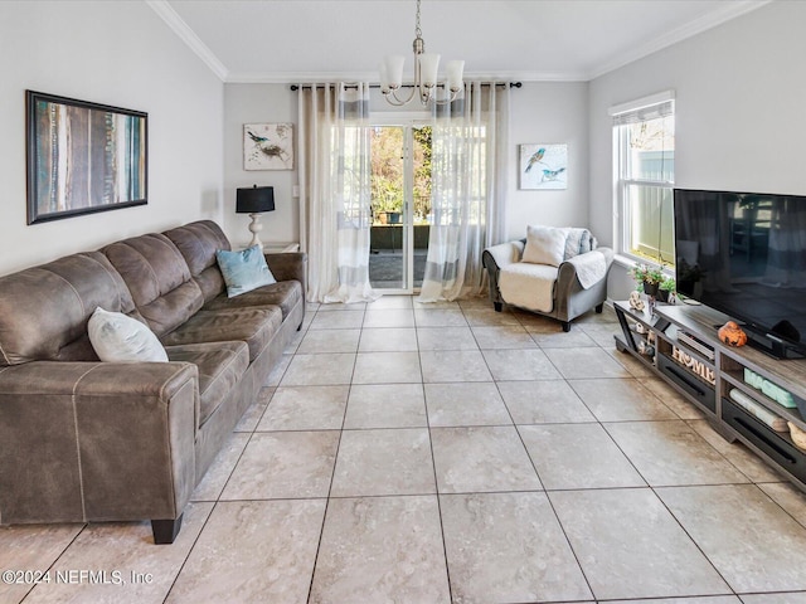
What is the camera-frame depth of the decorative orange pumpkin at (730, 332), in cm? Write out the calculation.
Edges: (717, 334), (746, 334)
Physical span across the line of sight ~ 15.1 cm
Span in pixels = 746 - 717 = 29 px
Focal length ~ 530 px
Depth = focal length * physical span / span in pixels = 530 * 15.1 / 29 = 276.0 cm
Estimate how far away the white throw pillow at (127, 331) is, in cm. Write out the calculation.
Edges: (89, 341), (160, 341)
Physical span across the line of sight ~ 30.7 cm
Span in pixels = 160 - 89 = 71 px
Depth = focal length * physical span / span in pixels = 530 * 30.7 / 71 = 229.2 cm
